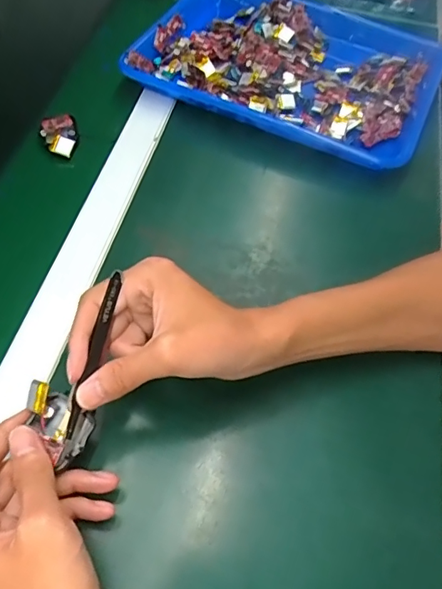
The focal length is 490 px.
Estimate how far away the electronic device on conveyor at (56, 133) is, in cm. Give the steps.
Opposite edges: (64, 113), (64, 158)
Physical size parallel to the image plane: about 4.7 cm
Apparent size = 158 - 113 = 45 px
Depth = focal length * physical size / apparent size = 490 * 4.7 / 45 = 51.2 cm
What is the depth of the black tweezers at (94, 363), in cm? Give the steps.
Opposite edges: (121, 273), (67, 440)
Physical size parallel to the image plane: about 10.8 cm
Apparent size = sqrt((121 - 67)^2 + (440 - 273)^2) = 176 px
Depth = focal length * physical size / apparent size = 490 * 10.8 / 176 = 30.1 cm
